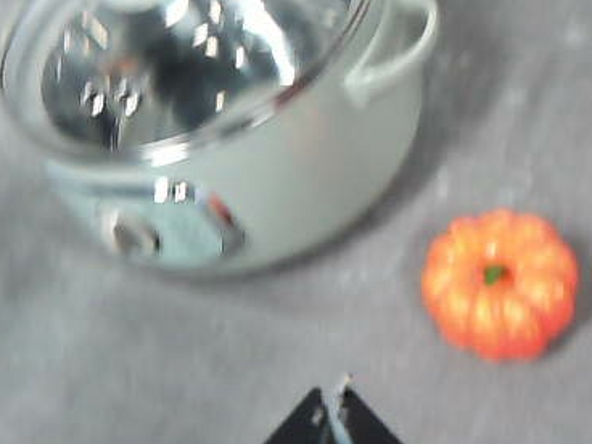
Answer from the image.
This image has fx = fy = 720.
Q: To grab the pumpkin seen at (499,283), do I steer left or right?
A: right
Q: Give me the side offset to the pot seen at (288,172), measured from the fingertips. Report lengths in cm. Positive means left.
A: 2.2
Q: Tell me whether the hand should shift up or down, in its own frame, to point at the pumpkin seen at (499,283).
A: down
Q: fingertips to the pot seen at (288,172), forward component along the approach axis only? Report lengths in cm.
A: 27.0
